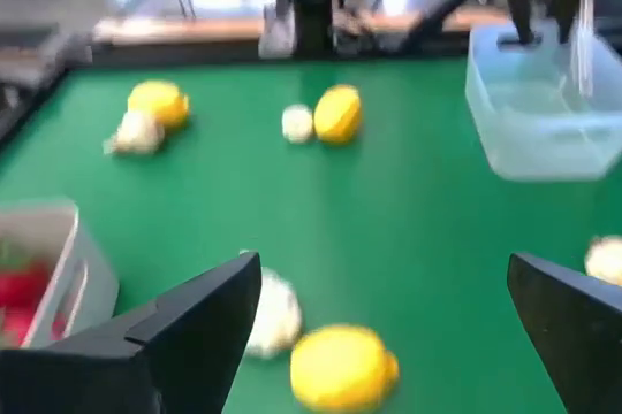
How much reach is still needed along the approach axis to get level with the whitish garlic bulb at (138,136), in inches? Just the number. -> 12
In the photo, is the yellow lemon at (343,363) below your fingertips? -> Yes.
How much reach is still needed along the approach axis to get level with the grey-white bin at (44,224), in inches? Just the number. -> 6
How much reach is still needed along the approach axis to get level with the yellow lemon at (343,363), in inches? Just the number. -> 3
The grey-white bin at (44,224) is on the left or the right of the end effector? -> left
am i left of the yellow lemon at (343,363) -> No.
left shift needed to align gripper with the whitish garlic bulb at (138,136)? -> Yes.
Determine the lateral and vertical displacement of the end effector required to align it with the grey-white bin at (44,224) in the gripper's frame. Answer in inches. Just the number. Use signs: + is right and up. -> [-9, -2]
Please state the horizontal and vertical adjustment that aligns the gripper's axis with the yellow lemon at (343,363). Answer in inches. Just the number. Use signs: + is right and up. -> [-1, -4]
